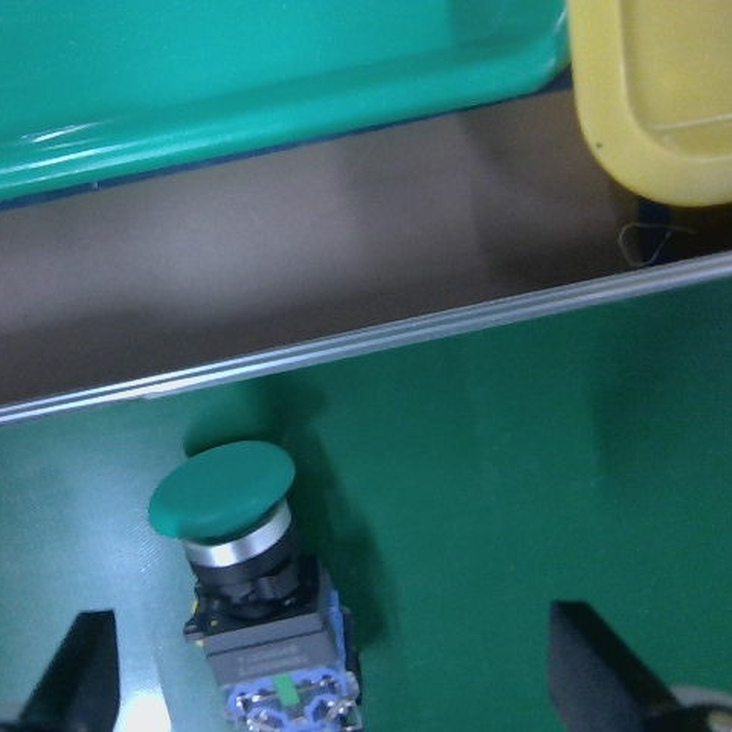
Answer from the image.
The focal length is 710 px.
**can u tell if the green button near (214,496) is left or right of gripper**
It's left for the green button near (214,496).

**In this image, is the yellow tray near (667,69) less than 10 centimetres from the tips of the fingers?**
No

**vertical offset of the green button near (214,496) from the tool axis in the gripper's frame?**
The gripper should go 0.8 inches up.

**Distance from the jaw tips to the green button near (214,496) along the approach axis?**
Something like 1.1 inches.

